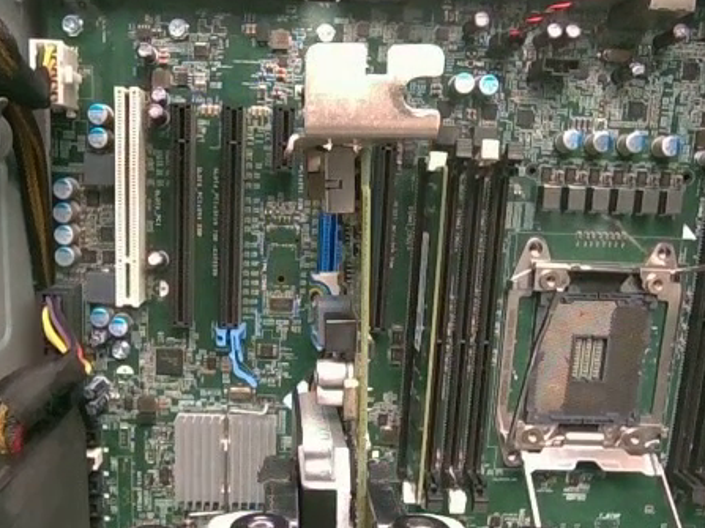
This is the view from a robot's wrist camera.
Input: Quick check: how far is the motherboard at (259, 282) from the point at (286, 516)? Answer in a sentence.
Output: As the crow flies, the motherboard at (259, 282) to the point at (286, 516) is 154 millimeters.
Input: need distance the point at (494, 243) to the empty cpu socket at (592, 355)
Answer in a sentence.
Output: Measured point to point, the point at (494, 243) and the empty cpu socket at (592, 355) are 68 millimeters apart.
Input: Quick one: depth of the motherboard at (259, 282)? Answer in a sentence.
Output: As far as I can tell, the motherboard at (259, 282) is 260 millimeters from the camera.
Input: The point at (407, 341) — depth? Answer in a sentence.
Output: Seen from the camera, the point at (407, 341) lies at a depth of 269 millimeters.
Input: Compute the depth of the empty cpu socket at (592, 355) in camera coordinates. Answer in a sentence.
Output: The empty cpu socket at (592, 355) is at a depth of 281 millimeters.
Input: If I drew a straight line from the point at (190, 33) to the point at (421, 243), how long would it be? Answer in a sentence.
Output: The straight-line distance between the point at (190, 33) and the point at (421, 243) is 124 millimeters.
